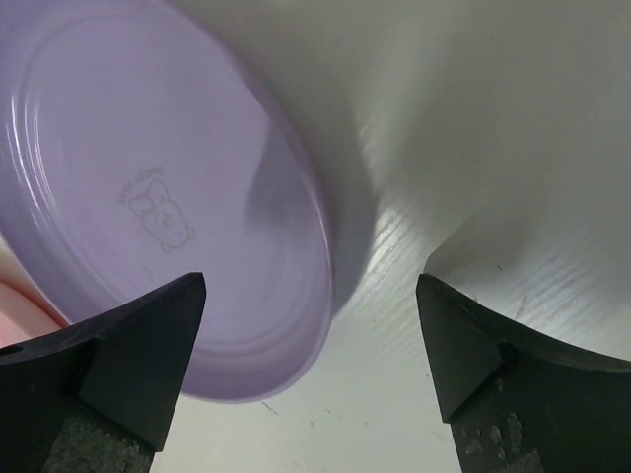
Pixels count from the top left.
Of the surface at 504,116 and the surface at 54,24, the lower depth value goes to the surface at 504,116.
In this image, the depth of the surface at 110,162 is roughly 18 cm.
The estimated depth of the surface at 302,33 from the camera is 13 cm.
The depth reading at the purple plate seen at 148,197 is 19 cm.
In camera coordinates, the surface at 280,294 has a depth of 17 cm.
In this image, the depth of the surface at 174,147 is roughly 17 cm.
